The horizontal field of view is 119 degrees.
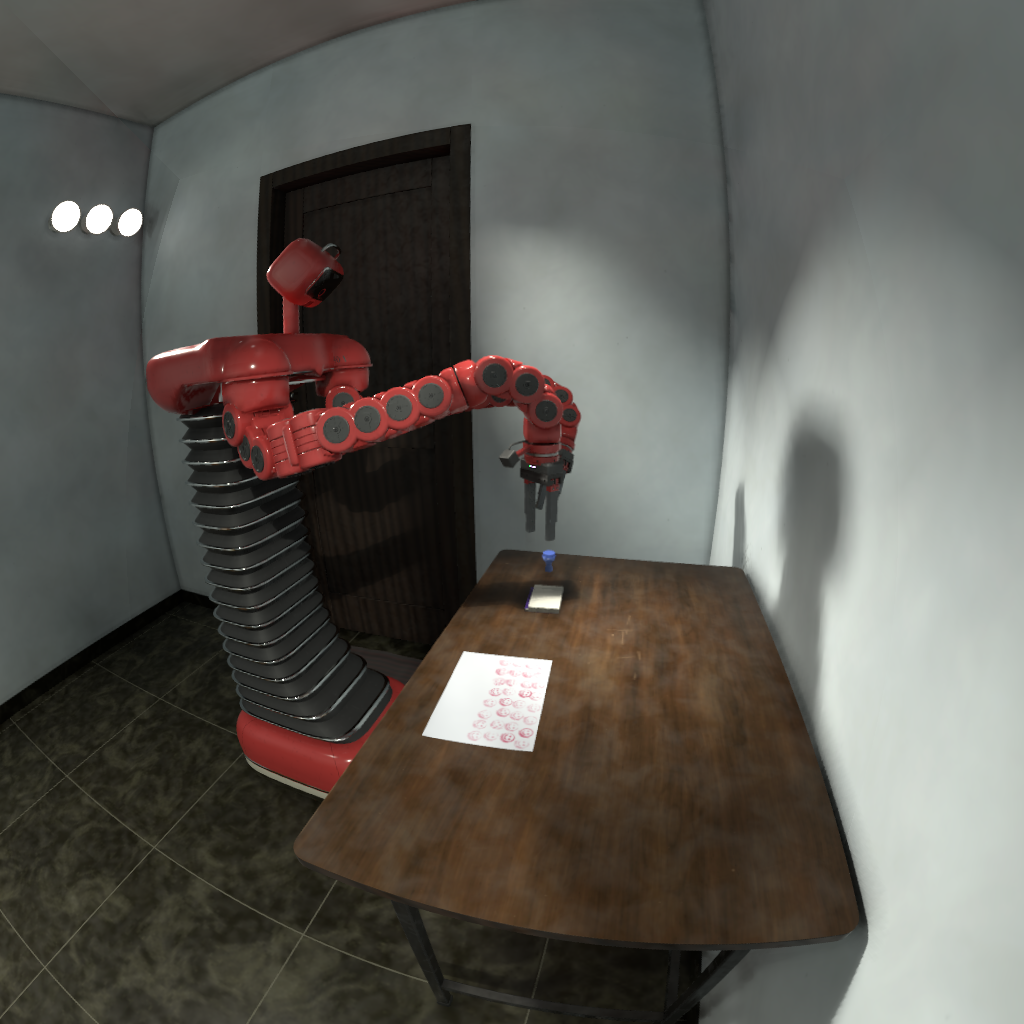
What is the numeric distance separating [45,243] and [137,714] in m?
2.080

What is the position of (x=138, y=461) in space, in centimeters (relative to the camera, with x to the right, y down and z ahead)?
(-192.8, -26.1, 202.3)

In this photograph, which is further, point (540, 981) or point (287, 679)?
point (287, 679)

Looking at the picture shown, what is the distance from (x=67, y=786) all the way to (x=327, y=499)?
1.608 metres

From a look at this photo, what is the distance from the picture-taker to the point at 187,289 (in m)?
1.777

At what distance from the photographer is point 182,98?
138.8 cm

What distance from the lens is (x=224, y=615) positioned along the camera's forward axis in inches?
45.46

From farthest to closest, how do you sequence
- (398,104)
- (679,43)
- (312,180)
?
1. (312,180)
2. (398,104)
3. (679,43)

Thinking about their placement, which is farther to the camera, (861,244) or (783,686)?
(783,686)

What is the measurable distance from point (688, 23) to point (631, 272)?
1034 mm

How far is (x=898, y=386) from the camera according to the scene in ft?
1.356

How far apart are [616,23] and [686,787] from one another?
211.0cm

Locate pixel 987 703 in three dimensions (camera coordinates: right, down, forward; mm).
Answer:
(362, 146, 228)

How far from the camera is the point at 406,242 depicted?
62.99 inches

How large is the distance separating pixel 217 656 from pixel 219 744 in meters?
0.619

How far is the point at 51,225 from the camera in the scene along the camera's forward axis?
1208mm

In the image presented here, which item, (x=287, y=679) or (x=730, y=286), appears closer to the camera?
(x=287, y=679)

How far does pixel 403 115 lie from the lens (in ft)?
4.443

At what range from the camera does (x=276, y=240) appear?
1652 millimetres

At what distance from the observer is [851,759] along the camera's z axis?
0.431m

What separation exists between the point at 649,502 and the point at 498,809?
1263mm

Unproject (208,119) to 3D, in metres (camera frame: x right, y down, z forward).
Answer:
(-1.443, -1.866, 1.487)

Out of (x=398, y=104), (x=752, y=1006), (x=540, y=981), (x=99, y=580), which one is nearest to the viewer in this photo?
(x=752, y=1006)
